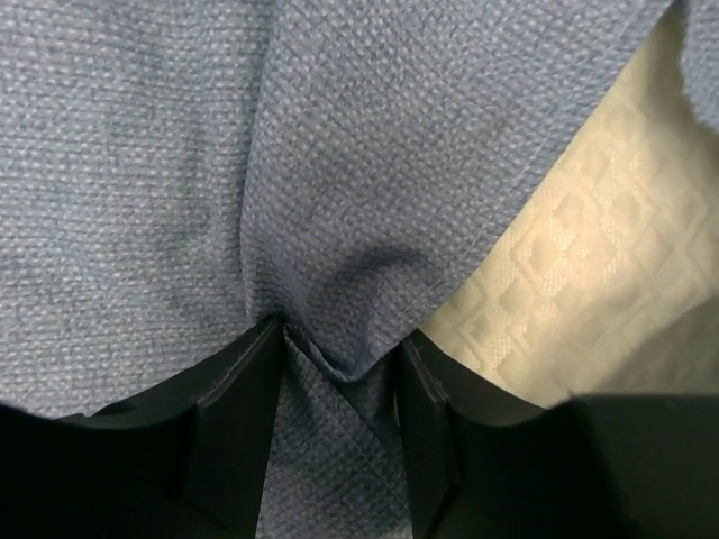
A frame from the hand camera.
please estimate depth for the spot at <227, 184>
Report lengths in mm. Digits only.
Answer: 123
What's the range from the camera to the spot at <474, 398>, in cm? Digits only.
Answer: 7.9
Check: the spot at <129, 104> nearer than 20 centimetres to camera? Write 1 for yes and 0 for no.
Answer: 1
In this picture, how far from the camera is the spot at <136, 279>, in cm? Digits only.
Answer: 12.7
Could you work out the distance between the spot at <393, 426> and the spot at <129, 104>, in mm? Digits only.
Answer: 115
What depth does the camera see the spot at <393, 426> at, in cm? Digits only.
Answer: 12.3
